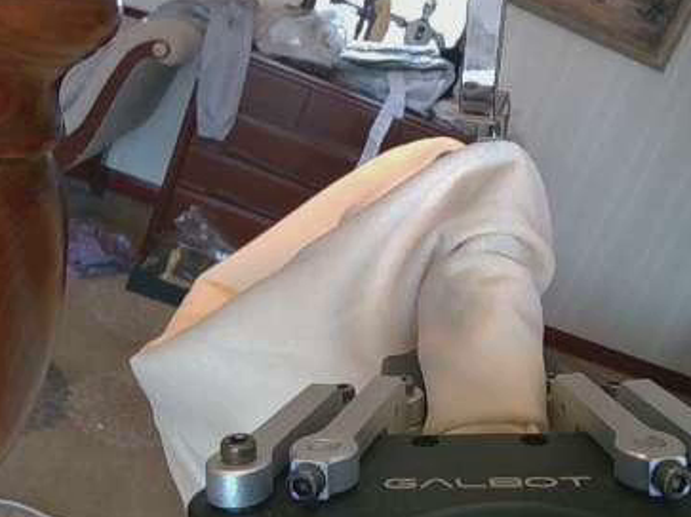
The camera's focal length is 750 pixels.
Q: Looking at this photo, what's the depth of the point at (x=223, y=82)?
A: approx. 268 centimeters
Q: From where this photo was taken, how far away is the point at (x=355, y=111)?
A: approx. 274 centimeters
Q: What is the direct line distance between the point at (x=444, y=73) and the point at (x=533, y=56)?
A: approx. 57 centimeters
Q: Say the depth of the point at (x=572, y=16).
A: approx. 302 centimeters
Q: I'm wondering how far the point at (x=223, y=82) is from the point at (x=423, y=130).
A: approx. 73 centimeters
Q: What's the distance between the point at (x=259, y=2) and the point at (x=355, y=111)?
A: approx. 54 centimeters
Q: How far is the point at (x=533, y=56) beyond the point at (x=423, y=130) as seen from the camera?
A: approx. 43 centimeters
